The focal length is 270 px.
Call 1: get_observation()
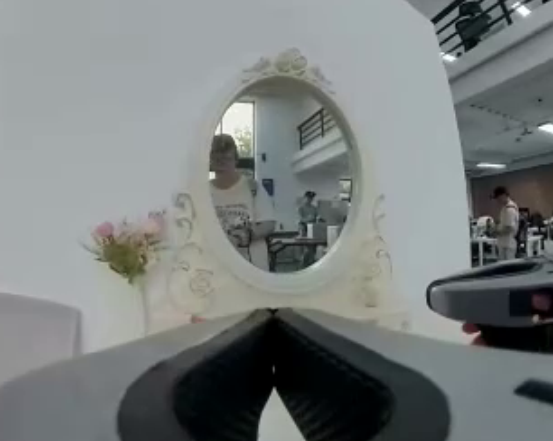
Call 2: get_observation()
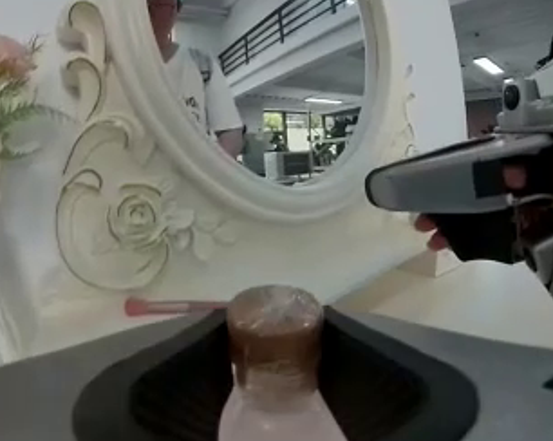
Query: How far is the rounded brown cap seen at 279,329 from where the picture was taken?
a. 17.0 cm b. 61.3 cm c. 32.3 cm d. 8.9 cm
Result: d.
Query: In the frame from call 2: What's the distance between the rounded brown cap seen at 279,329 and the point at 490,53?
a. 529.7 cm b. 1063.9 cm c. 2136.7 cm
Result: a.
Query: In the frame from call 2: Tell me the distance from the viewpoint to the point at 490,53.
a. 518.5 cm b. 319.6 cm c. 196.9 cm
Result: b.
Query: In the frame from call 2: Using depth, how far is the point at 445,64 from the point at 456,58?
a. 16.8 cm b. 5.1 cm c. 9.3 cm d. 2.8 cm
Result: a.
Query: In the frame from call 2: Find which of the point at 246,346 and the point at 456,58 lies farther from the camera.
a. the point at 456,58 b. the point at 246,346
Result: a.
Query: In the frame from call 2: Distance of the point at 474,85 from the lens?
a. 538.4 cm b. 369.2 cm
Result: b.
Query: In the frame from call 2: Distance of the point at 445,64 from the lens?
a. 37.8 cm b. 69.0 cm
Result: b.
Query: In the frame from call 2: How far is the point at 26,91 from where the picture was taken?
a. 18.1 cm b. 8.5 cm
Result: a.
